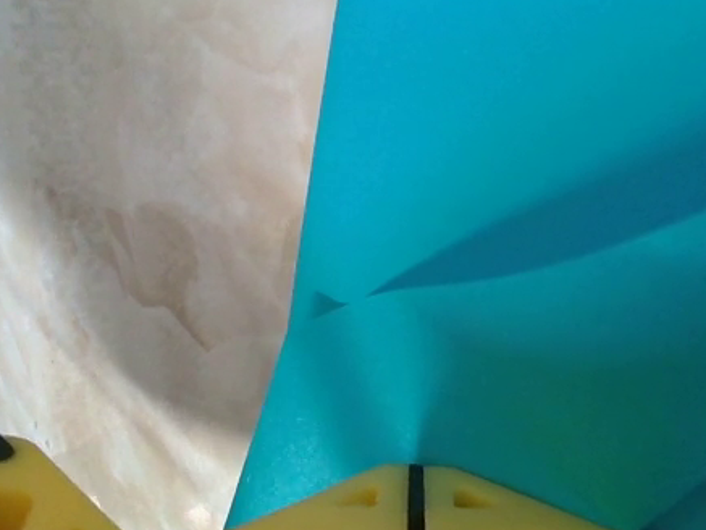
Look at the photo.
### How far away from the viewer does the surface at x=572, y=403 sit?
I'd say 3 in.

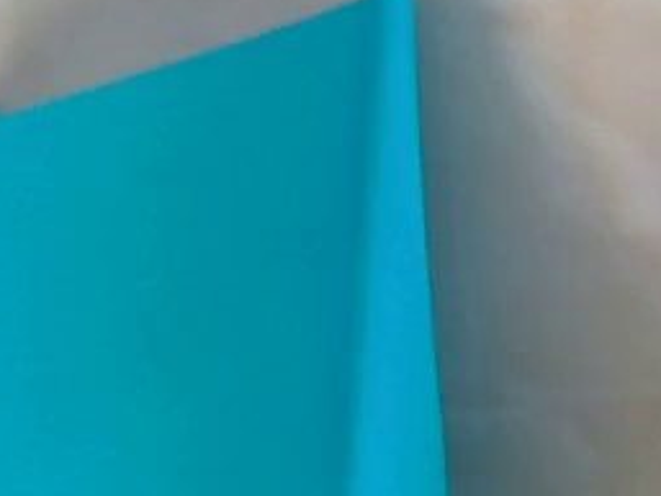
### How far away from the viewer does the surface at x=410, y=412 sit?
I'd say 4 in.

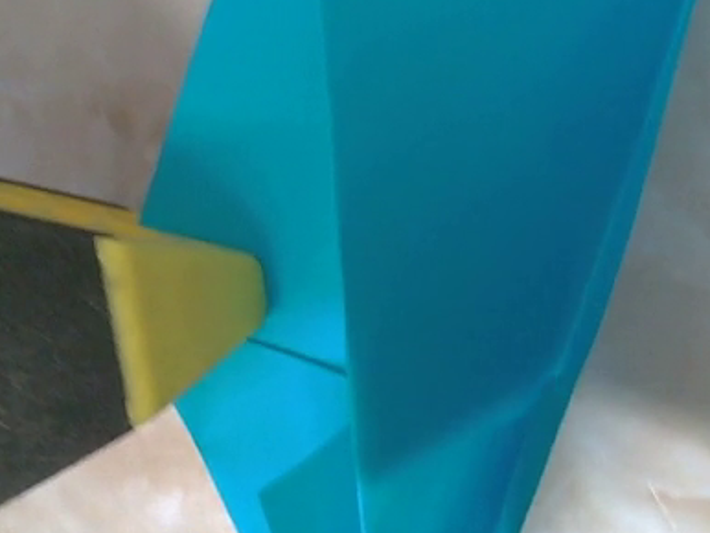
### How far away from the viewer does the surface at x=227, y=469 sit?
I'd say 6 in.

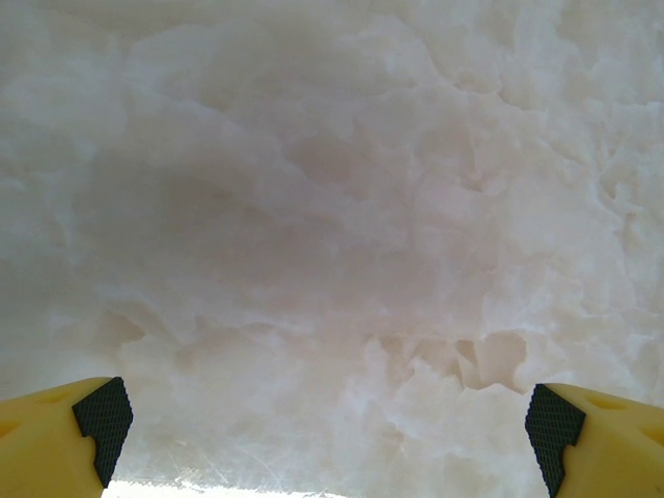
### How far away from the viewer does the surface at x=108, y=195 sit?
I'd say 5 in.

